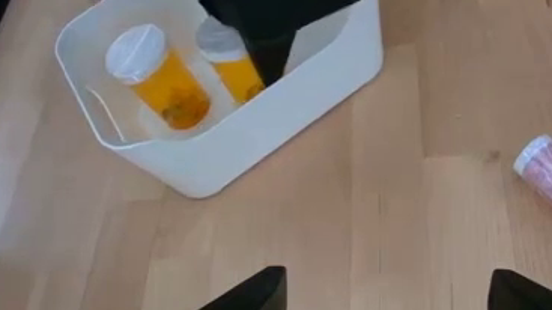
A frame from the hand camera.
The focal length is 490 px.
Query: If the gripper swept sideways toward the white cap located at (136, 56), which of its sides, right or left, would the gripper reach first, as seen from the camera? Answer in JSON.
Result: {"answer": "right"}
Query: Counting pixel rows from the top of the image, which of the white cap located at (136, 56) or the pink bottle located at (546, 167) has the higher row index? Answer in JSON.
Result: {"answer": "the pink bottle"}
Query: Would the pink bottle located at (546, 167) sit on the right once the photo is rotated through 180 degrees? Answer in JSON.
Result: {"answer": "no"}
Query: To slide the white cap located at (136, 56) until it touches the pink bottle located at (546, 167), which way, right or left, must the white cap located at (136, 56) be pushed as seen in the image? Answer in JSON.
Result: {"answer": "right"}
